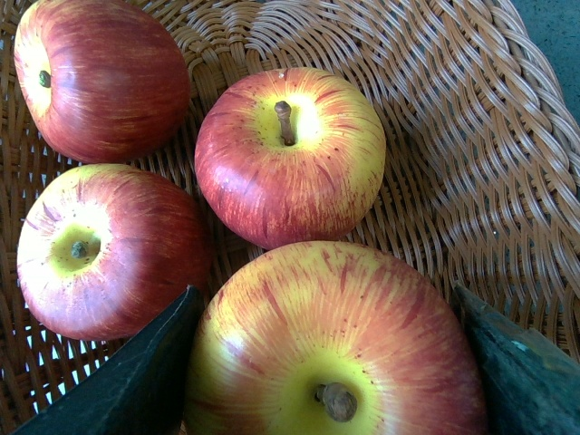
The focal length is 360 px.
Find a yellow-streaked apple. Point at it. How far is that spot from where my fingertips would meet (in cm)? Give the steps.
Where the fingertips would meet: at (320, 299), depth ≈ 10.2 cm
Yellow-streaked apple: at (327, 337), depth ≈ 7.1 cm
Forward = object depth - fingertip depth = 7.1 - 10.2 = -3.1 cm
Right of the fingertips ≈ -0.1 cm
Down from the fingertips ≈ 0.1 cm
Distance = √(forward² + right² + down²) = √((-3.1)² + (-0.1)² + 0.1²) = 3.1 cm
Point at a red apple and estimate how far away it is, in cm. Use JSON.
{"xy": [103, 76], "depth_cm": 13.4}
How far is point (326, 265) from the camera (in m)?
0.08
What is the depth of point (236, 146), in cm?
11.8
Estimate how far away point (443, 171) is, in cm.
17.2
